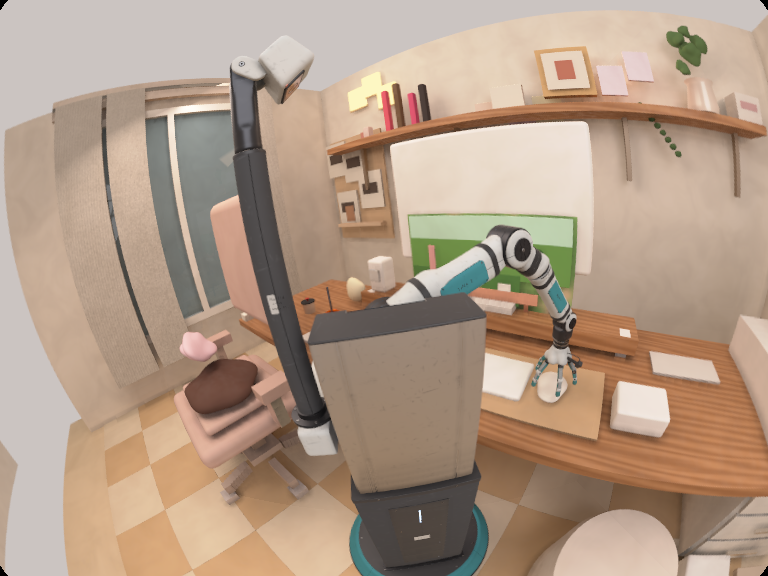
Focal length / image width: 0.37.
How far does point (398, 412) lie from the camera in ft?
1.440

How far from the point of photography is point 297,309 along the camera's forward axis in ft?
6.903

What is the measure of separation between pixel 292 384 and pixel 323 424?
0.102 metres

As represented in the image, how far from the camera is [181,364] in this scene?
242.5cm

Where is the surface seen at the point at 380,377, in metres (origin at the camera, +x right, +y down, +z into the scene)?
(-0.005, 0.133, 0.412)

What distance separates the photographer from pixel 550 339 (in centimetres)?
120.3

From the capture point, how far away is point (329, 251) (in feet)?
12.625

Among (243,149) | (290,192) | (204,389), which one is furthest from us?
(290,192)

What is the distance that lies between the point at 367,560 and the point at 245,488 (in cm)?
100.3

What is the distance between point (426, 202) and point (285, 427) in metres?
1.843

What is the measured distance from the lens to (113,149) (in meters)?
1.484

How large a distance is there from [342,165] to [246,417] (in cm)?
307.5

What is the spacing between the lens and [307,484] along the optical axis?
139.4 cm

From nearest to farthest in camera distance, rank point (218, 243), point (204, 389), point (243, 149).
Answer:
point (243, 149), point (204, 389), point (218, 243)

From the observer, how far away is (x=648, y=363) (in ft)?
2.895

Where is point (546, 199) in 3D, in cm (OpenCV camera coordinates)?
(74.8, -40.7, 112.5)

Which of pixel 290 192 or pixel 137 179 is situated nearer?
pixel 137 179

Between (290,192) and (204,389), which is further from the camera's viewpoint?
(290,192)

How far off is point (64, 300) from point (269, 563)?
2.690 meters

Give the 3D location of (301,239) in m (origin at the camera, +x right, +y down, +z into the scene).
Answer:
(-1.042, -0.613, 3.472)

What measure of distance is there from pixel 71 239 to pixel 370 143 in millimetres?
3085

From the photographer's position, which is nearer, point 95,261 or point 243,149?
point 243,149

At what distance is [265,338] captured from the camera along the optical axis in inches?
69.05
